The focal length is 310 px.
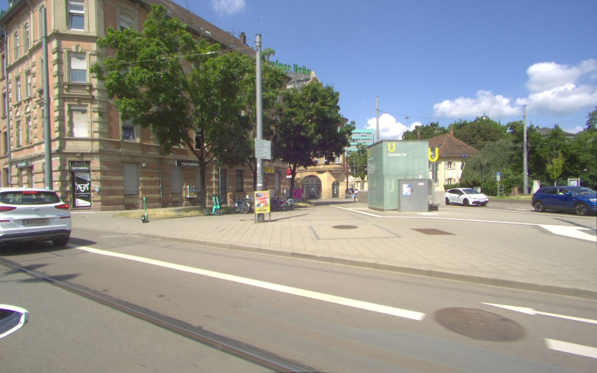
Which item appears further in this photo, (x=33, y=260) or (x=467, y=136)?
(x=467, y=136)

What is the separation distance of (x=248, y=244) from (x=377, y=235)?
3.81 m

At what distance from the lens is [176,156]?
86.3 feet

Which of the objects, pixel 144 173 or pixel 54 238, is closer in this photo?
pixel 54 238

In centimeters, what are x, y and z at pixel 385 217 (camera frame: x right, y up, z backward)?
(400, -111, -1412)

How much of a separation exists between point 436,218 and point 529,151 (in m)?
43.3

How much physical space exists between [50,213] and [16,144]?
25858 millimetres

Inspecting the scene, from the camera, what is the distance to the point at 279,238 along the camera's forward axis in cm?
884

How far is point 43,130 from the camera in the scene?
2233 centimetres

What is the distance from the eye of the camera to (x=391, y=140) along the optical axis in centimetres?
1823

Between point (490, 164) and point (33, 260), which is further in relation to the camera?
point (490, 164)

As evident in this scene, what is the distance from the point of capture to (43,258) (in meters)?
6.98

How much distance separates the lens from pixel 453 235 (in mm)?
9077

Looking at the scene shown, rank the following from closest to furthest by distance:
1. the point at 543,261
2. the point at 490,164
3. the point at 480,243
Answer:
1. the point at 543,261
2. the point at 480,243
3. the point at 490,164

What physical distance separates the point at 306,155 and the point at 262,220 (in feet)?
55.4

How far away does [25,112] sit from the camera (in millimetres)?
24950

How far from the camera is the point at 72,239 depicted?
859cm

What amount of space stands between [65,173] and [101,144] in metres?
2.99

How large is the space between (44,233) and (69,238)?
38.3 inches

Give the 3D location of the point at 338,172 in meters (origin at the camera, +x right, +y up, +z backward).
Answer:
(6.37, 3.11, -48.74)

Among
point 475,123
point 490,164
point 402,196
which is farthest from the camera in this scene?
point 475,123

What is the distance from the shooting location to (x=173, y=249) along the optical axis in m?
7.90

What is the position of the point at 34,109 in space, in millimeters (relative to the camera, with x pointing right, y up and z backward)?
(-20565, 6211, -23754)
